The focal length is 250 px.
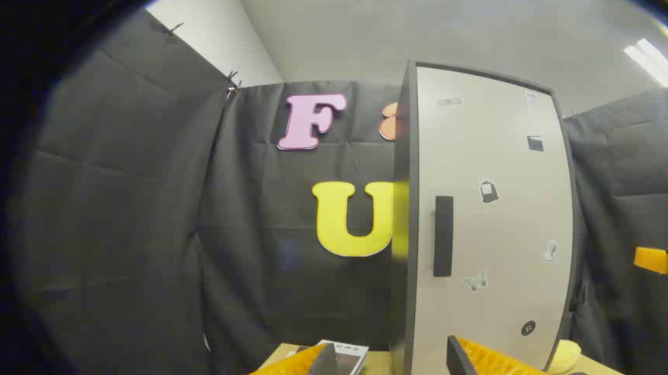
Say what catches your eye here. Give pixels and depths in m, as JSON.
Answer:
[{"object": "small booklet", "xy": [345, 363], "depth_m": 0.528}, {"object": "tall cabinet", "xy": [488, 173], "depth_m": 0.394}]

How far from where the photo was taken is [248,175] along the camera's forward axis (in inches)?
41.15

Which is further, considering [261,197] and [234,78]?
[234,78]

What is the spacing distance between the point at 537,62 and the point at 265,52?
285.5 cm

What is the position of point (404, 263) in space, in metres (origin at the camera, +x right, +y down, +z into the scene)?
(0.130, 0.161, 0.428)

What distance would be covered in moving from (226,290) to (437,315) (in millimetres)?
852

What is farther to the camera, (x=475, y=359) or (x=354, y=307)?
(x=354, y=307)

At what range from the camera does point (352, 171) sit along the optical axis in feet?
3.277

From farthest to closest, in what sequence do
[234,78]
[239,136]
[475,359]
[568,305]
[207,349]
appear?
[234,78], [239,136], [207,349], [568,305], [475,359]

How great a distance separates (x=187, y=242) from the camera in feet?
2.838

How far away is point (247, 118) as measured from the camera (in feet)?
3.716

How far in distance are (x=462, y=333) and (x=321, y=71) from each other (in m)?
3.132

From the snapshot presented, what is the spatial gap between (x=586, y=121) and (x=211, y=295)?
1961mm

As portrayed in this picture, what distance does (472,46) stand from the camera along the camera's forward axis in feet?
5.749

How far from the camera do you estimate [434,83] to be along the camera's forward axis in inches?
18.07

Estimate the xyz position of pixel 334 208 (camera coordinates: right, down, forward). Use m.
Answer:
(-0.001, 0.090, 0.944)

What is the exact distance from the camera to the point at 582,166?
0.673 m

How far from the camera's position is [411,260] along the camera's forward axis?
385 millimetres
